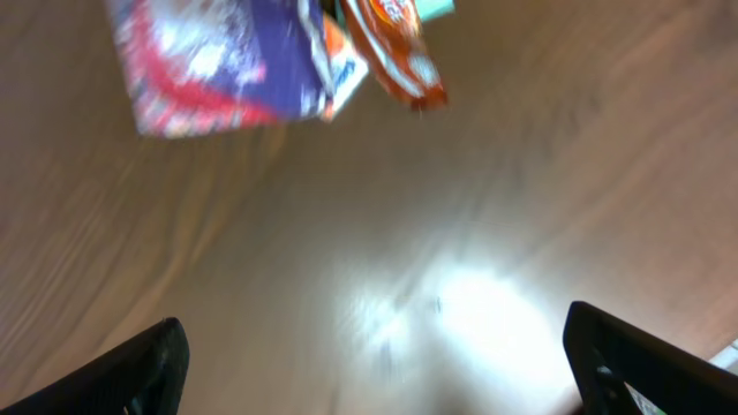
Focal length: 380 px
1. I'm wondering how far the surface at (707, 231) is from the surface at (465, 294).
Around 8.8 inches
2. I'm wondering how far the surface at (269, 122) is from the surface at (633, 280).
Around 13.9 inches
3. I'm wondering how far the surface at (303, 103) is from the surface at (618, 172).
Around 10.6 inches
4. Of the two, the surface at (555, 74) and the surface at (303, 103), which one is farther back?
The surface at (555, 74)
